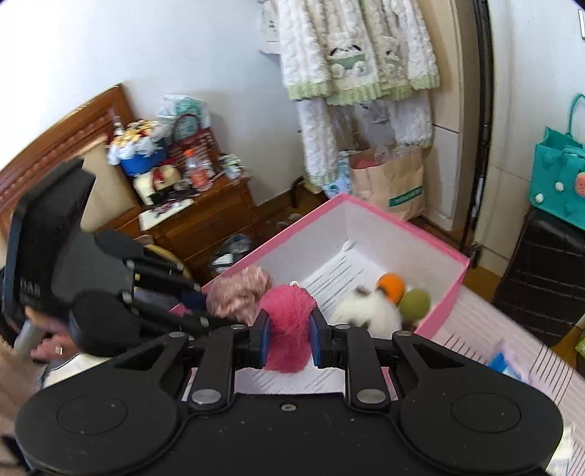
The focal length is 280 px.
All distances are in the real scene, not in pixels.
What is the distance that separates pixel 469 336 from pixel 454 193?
1.035m

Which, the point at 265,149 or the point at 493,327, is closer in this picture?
the point at 493,327

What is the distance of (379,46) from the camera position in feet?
2.357

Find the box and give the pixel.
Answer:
(451, 304)

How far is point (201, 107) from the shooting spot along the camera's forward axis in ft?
3.545

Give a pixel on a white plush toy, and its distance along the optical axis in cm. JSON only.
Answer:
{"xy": [370, 312], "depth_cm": 28.6}

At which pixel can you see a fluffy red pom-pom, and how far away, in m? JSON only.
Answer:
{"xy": [288, 319], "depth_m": 0.133}

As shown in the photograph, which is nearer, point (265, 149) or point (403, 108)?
point (403, 108)

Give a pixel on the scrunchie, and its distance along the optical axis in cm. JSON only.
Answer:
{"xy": [237, 293], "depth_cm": 22.5}

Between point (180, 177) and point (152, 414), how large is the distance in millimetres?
1172

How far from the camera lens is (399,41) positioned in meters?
0.735

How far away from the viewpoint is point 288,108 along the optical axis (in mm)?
1393

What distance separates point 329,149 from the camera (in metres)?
0.933

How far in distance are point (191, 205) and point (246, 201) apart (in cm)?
22.9

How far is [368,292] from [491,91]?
2.871 ft

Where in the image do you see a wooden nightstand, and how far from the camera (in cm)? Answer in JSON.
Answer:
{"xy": [201, 222], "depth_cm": 106.7}

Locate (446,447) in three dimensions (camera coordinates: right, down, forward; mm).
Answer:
(28, 37, 34)

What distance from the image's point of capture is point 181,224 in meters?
1.030

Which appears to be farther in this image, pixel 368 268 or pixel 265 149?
pixel 265 149

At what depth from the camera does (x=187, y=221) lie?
103.6 cm

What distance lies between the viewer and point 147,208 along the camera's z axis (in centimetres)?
107.0

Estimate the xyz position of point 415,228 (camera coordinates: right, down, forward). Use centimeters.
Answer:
(14.7, -1.3, 31.1)
